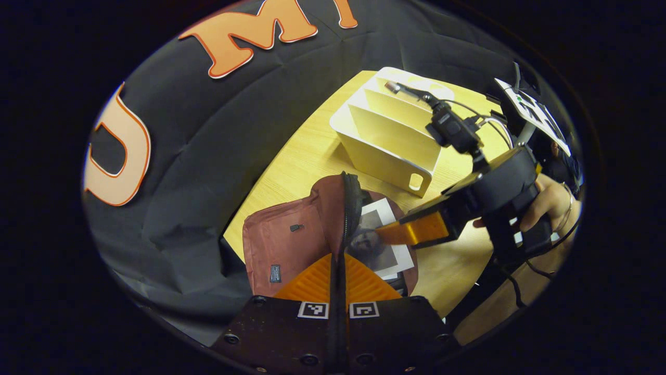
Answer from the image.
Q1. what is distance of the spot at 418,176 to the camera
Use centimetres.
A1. about 34.8 centimetres

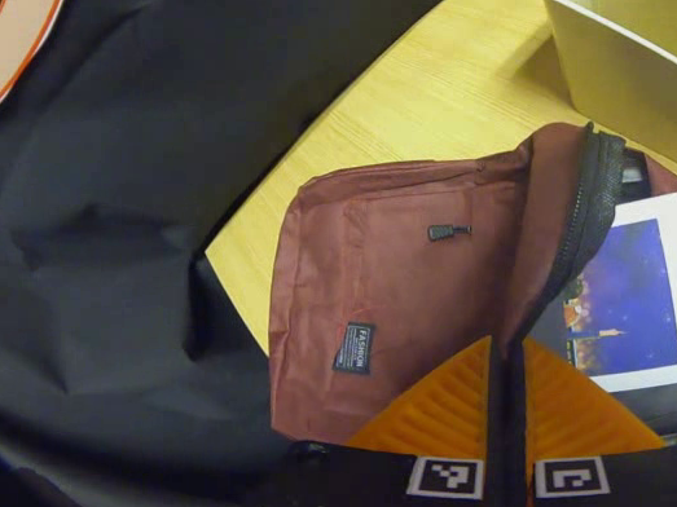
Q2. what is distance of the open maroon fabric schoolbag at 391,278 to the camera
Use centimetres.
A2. about 33.4 centimetres

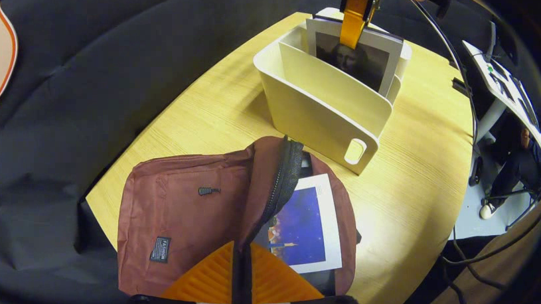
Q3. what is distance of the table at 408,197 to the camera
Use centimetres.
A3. about 33.9 centimetres

